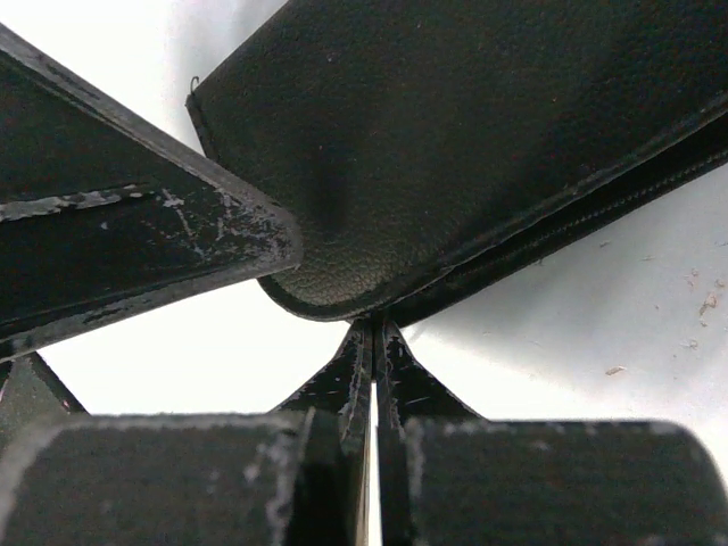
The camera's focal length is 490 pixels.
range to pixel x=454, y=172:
120 millimetres
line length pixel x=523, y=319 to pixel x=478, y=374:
22 millimetres
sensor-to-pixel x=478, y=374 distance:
148 millimetres
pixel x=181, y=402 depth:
201 millimetres
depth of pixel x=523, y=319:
141 millimetres
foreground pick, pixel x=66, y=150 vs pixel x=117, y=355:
pixel x=66, y=150
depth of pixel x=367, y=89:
130 millimetres
